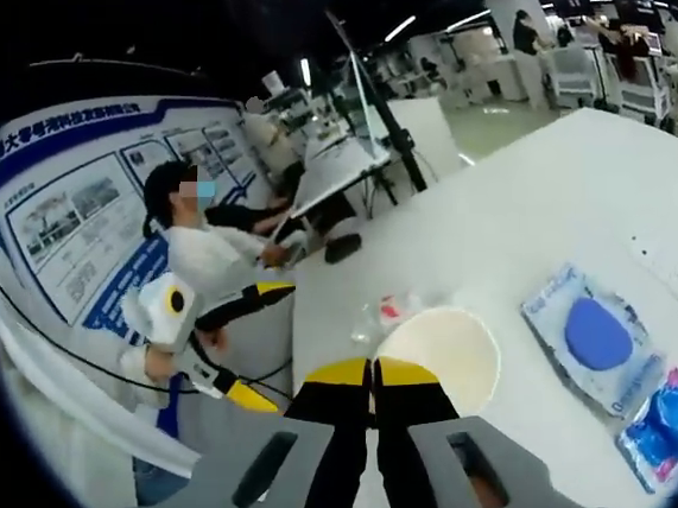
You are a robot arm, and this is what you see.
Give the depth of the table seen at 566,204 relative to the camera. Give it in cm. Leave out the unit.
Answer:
31.0
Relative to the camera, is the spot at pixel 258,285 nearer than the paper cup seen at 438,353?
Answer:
No.
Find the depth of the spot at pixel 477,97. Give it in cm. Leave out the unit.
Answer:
340.1
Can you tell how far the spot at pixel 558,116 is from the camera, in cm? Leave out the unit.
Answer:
179.8
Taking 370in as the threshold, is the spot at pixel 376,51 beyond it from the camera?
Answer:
No.
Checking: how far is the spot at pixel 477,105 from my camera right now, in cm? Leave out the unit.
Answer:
341.6
